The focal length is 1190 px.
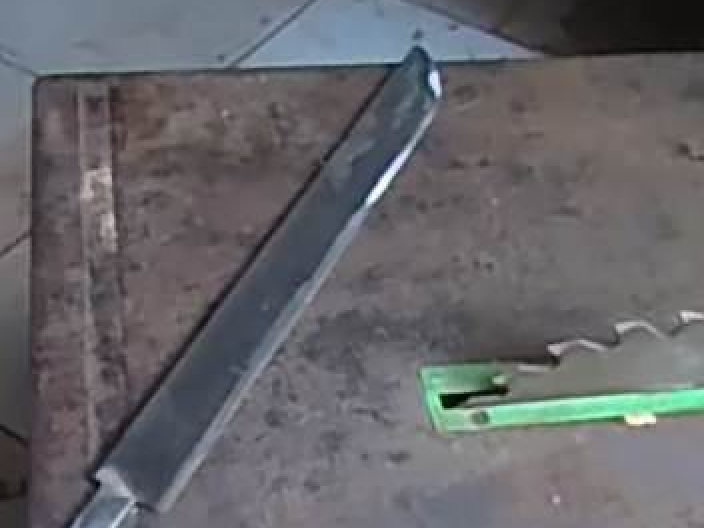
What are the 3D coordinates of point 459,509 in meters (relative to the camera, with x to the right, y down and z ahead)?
(0.039, 0.090, 0.435)

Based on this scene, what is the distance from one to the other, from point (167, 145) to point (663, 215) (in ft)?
0.766

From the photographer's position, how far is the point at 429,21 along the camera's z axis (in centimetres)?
106.6

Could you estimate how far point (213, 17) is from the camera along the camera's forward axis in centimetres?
106.6

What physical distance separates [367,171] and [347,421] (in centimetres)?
14.5

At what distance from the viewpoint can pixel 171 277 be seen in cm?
50.2

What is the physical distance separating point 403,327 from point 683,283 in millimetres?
132

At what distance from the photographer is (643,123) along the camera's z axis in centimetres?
60.4

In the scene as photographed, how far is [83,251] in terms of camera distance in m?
0.505

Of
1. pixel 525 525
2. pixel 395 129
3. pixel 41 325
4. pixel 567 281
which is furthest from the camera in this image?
pixel 395 129

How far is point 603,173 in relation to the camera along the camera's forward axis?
576mm

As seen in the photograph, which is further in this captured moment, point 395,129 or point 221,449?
point 395,129

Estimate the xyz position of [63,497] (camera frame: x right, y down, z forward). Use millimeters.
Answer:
(-105, 84, 423)

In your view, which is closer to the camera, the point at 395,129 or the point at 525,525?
the point at 525,525

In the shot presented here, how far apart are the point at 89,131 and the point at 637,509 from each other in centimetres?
29.9

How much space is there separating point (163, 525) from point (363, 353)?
0.111 metres

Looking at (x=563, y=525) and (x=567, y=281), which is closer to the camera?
(x=563, y=525)

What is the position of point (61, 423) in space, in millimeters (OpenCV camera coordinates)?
(-111, 61, 446)

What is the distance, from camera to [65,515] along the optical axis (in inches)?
16.46

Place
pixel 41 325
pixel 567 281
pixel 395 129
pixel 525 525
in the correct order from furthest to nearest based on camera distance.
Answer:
pixel 395 129 → pixel 567 281 → pixel 41 325 → pixel 525 525

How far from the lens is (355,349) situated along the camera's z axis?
484mm

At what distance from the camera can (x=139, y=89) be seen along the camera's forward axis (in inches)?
22.74

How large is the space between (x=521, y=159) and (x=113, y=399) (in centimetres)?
23.3
